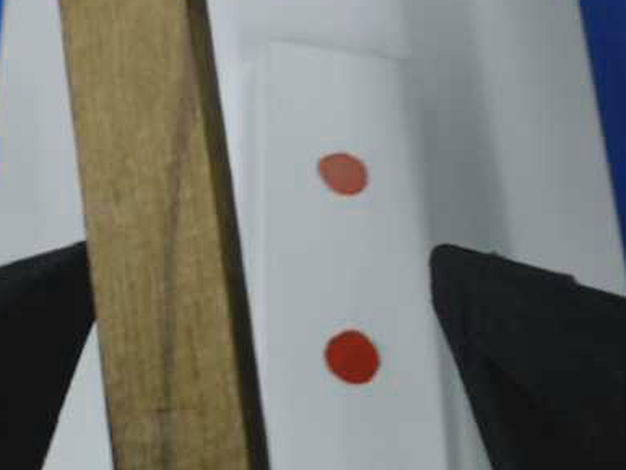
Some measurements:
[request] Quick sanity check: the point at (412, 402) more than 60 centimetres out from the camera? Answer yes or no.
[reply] No.
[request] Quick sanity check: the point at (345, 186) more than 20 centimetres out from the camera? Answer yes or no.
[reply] Yes.
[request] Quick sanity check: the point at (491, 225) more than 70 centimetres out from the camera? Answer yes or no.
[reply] No.
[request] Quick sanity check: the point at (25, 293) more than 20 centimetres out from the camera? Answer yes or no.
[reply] No.
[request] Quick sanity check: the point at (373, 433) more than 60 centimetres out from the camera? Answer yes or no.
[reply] No.
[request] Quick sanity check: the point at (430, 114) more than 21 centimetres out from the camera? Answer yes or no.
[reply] Yes.
